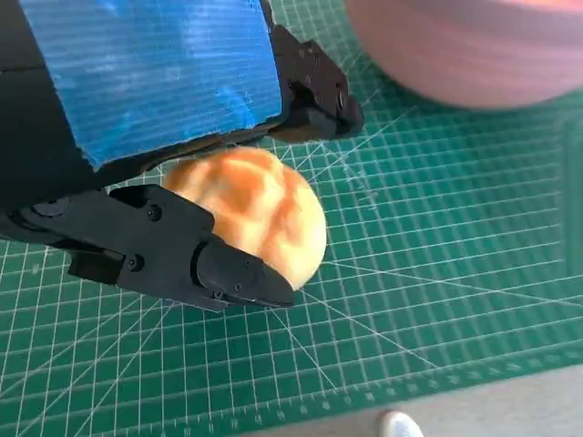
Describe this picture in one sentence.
A black gripper with blue tape on it is around a golden-brown, bun-like object on a green gridded mat, with part of a pink bowl-like container at the top right.
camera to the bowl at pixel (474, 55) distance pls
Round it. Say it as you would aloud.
sixteen centimetres
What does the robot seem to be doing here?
It seems to be picking up or putting down a round bread-like item with its gripper.
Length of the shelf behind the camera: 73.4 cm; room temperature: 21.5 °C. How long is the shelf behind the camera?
73.4 cm
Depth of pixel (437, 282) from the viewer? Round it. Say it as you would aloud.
eighteen centimetres
